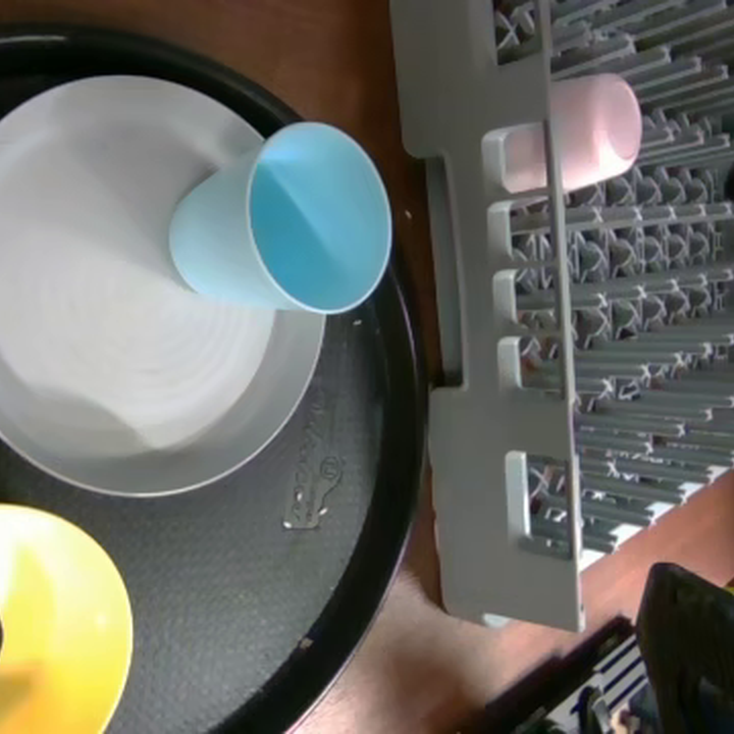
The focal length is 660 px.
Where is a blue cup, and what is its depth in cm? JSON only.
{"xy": [278, 231], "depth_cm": 33.5}
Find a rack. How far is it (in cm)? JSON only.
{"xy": [618, 325], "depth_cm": 58.2}
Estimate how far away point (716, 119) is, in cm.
61.7
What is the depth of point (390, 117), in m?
0.420
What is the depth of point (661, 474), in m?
0.557
